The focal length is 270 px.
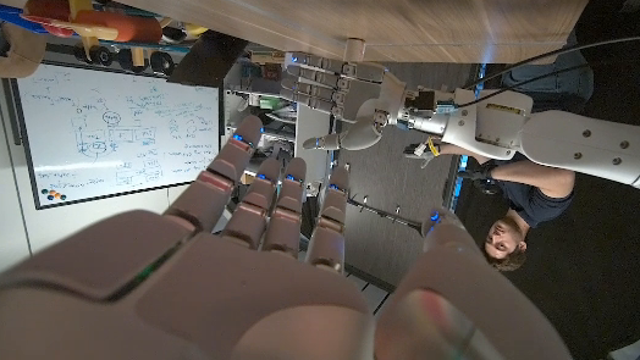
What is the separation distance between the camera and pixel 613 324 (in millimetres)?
1392

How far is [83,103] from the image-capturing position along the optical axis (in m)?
1.627

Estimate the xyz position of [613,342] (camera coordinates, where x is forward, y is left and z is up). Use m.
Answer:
(1.402, -1.627, -0.832)

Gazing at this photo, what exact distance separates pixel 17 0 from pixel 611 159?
136.9 centimetres

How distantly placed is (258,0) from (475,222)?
1754 mm

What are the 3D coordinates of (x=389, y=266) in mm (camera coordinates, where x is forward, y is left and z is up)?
(2116, -553, -640)

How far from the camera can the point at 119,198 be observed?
2006 mm

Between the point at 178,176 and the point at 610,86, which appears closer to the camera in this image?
the point at 610,86

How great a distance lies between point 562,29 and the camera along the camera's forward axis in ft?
1.334

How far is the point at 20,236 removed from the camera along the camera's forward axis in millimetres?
1694

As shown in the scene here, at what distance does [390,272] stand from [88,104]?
7.338 ft

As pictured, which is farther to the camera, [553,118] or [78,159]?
[78,159]

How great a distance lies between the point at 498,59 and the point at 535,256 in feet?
4.689

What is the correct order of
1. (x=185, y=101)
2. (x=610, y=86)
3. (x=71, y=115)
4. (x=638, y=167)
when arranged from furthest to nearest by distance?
1. (x=185, y=101)
2. (x=71, y=115)
3. (x=610, y=86)
4. (x=638, y=167)

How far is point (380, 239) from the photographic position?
2.119 metres

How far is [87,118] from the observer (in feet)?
5.424

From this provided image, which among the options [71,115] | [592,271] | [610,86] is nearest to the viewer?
[610,86]

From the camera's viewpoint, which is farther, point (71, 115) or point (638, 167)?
point (71, 115)

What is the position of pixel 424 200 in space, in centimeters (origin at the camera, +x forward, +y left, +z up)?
(186.9, -73.9, -13.7)

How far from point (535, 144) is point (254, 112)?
232.6cm

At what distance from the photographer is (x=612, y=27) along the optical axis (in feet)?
4.117

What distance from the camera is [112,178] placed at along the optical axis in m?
1.810

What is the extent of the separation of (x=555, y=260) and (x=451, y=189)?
26.58 inches
